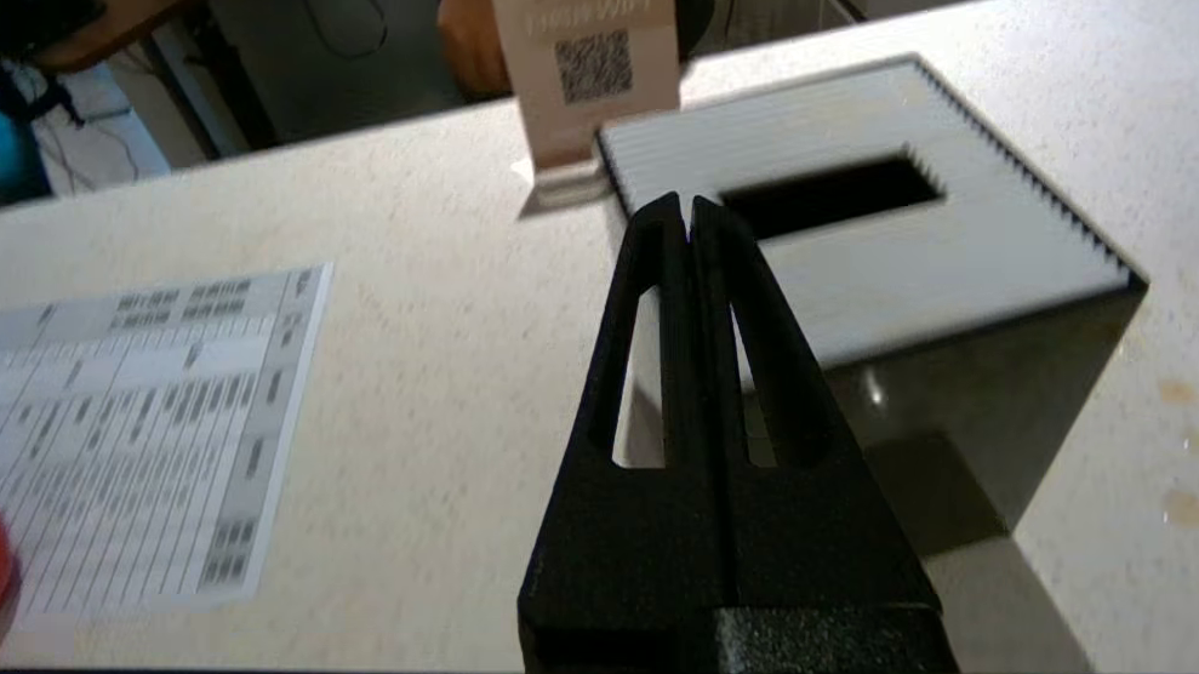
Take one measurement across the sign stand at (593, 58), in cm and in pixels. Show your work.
Real size ≈ 10.1 cm
Edges: (509, 77), (676, 40)
Apparent size = √((676 - 509)² + (77 - 40)²) = 171 px
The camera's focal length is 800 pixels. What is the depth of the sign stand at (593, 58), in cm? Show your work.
Depth = focal length · real size / apparent size = 800 · 10.1 / 171 = 47.3 cm
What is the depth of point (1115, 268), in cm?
22.2
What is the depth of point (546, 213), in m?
0.50
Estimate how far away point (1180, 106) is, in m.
0.49
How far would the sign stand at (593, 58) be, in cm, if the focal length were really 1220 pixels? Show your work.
Depth = focal length · real size / apparent size = 1220 · 10.1 / 171 = 72.1 cm
